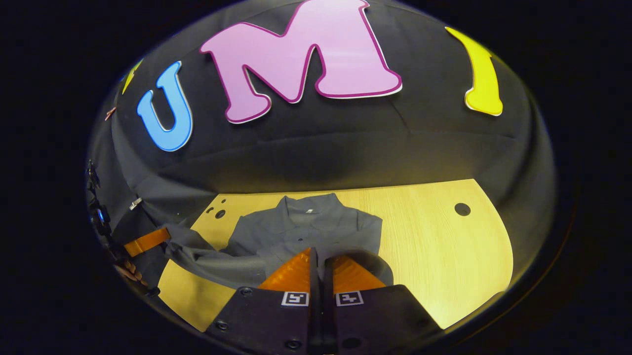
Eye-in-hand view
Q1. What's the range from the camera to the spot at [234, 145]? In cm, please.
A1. It's 36.9 centimetres away.

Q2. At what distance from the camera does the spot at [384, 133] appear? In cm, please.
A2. It's about 30.1 centimetres away.

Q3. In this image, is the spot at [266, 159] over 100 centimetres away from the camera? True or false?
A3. false

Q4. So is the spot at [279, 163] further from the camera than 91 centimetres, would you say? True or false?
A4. false

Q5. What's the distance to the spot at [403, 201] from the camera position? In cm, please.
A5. Depth: 40.9 centimetres.

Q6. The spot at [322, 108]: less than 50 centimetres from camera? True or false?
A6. true

